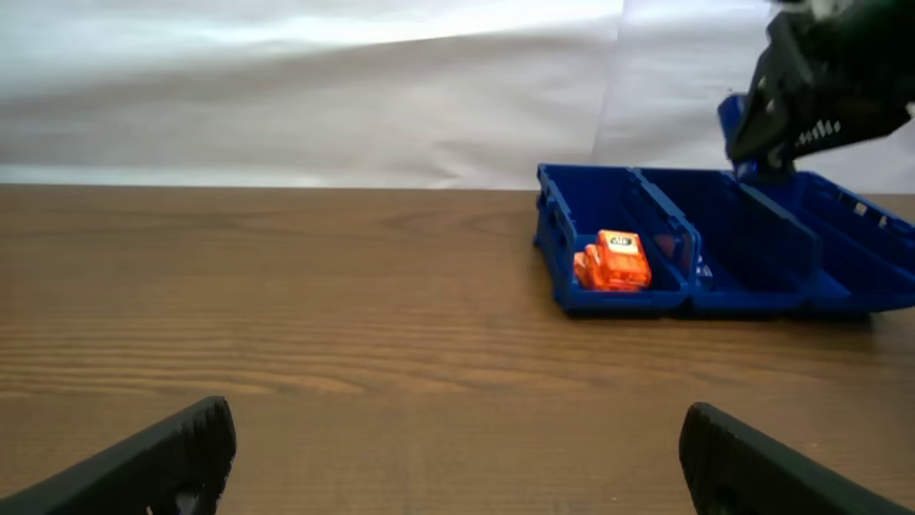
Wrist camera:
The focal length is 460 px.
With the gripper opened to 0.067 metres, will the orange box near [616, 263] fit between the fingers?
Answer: yes
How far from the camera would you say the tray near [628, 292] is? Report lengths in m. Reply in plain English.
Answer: The depth is 0.371 metres.
